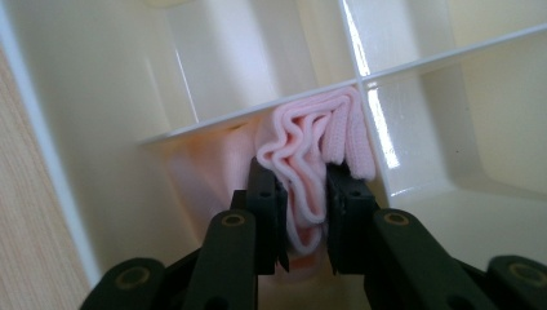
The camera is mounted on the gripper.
> Where along the depth axis is point 57,261, counting from the camera, in cm? Number only.
13.2
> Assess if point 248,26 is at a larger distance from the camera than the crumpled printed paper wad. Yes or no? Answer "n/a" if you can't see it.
n/a
